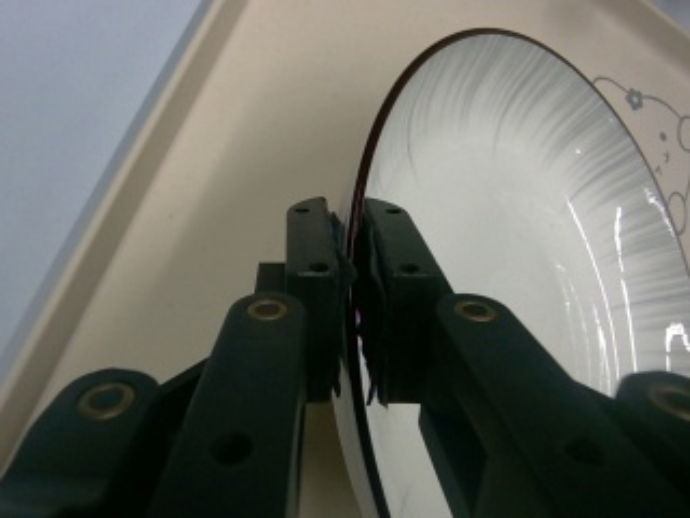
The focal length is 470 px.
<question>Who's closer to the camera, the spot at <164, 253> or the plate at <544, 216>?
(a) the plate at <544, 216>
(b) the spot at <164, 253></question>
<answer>b</answer>
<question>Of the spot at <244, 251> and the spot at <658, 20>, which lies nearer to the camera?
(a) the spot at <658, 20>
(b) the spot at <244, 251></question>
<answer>b</answer>
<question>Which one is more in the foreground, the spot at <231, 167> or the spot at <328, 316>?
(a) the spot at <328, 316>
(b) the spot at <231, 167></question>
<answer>a</answer>
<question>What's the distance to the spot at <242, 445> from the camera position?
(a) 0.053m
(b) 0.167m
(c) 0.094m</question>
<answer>a</answer>
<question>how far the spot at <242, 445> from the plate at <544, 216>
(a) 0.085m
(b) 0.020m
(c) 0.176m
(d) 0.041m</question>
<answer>c</answer>
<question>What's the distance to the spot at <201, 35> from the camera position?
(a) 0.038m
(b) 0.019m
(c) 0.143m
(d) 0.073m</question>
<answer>c</answer>
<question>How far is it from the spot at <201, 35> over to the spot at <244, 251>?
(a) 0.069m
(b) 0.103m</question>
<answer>a</answer>
